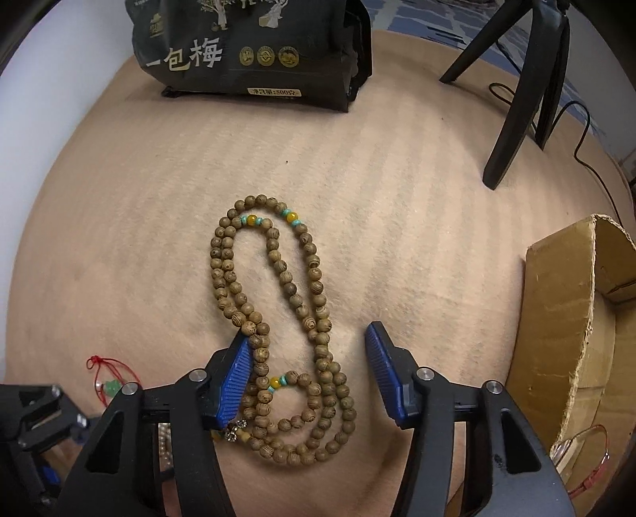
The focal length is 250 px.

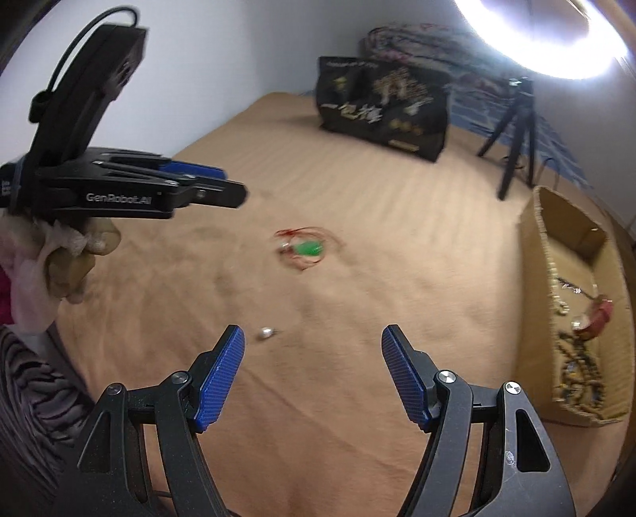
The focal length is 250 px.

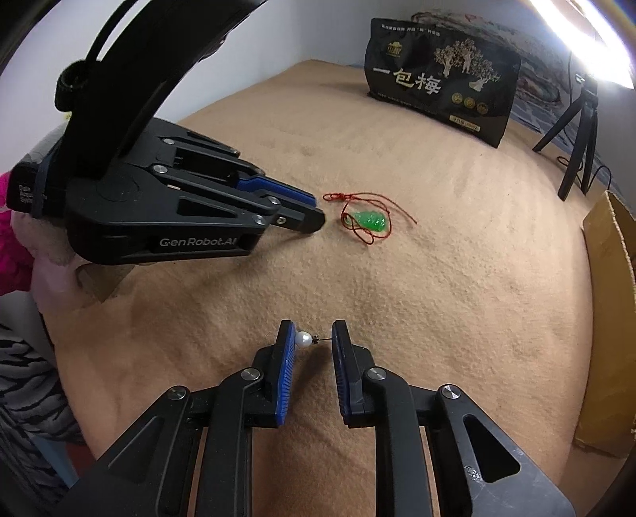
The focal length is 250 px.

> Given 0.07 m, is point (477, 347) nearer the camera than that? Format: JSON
{"estimate": false}
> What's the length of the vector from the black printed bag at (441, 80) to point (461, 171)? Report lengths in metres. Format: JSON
{"estimate_m": 0.170}
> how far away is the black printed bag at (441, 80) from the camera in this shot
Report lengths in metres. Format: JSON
{"estimate_m": 0.235}
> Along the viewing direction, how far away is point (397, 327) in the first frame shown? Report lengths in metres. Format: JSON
{"estimate_m": 0.098}
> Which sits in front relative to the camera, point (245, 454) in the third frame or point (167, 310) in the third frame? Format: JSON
{"estimate": "point (245, 454) in the third frame"}
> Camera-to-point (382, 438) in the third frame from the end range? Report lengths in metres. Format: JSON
{"estimate_m": 0.084}
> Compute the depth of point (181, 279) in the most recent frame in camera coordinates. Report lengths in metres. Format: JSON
{"estimate_m": 0.161}
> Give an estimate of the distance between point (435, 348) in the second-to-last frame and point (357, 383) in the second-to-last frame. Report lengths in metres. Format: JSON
{"estimate_m": 0.070}
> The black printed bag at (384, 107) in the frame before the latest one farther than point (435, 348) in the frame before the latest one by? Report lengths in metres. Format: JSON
{"estimate_m": 0.152}
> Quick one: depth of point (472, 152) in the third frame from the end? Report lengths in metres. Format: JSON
{"estimate_m": 0.121}
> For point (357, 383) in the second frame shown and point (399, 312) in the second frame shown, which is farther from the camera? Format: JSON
{"estimate": "point (399, 312) in the second frame shown"}
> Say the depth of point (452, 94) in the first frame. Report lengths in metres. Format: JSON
{"estimate_m": 0.138}
